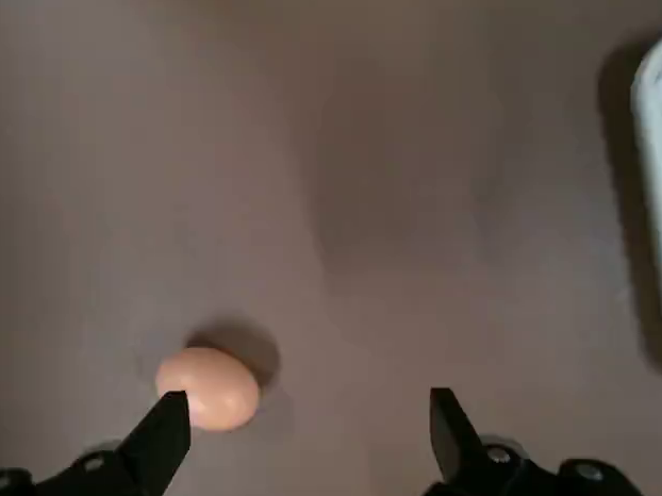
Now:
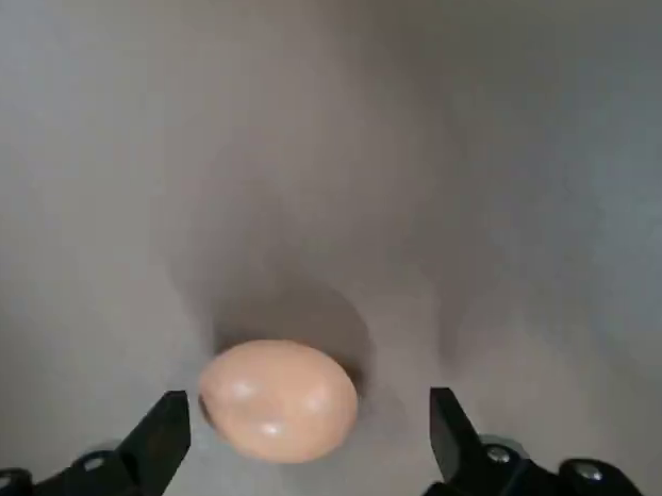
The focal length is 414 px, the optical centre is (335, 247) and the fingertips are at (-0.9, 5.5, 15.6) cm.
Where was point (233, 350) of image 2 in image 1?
[177, 354]
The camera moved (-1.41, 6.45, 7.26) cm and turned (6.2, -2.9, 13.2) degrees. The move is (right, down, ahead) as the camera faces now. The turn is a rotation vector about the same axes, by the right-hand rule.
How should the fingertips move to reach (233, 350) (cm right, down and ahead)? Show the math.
In image 1: (177, 354)
Lens distortion: small
Corrected for the turn = (177, 354) rotated by (-6.2, 2.9, -13.2) degrees = (229, 433)
Disparity in y = 433 - 350 = 83 px
Pixels from centre = 433 - 247 = 186 px
Depth = (focal length × move down - pixels from centre × move ahead) / disparity = (414 × 6.45 - 186 × 7.26) / 83 = (2670.3 - 1350.36) / 83 = 1319.94 / 83 = 15.9 cm
Right of the camera = (x - centre x) × depth / focal length = (233 - 335) × 15.9 / 414 = -3.9 cm
Down from the camera = (y - centre y) × depth / focal length = (350 - 247) × 15.9 / 414 = 4.0 cm
From the fingertips = (right, down, depth) - fingertips = (-3.9, 4.0, 15.9) - (-0.9, 5.5, 15.6) = (-3.0, -1.5, 0.3) cm
Would closing now pinch that exact spot? maybe
